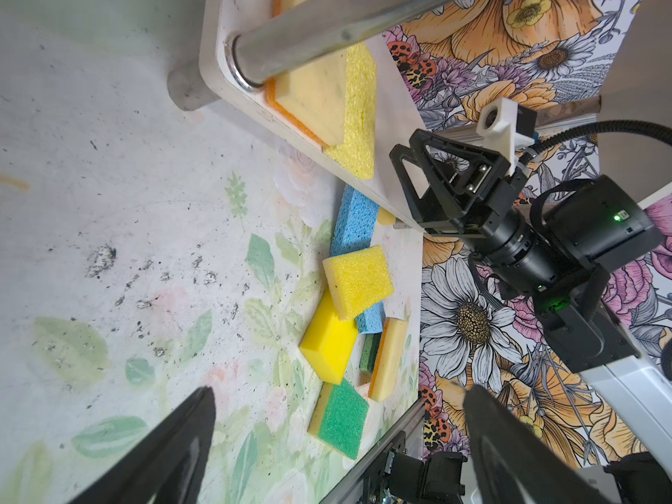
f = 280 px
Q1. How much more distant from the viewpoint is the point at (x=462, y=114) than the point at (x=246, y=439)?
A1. 52.7 cm.

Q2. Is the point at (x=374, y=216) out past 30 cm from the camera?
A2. Yes.

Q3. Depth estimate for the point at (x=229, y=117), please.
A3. 23.6 cm.

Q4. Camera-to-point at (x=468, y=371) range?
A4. 77.9 cm.

